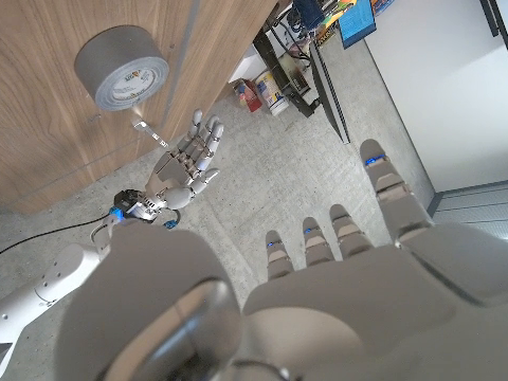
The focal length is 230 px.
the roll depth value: 35.4 centimetres.
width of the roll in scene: 12.6 centimetres.
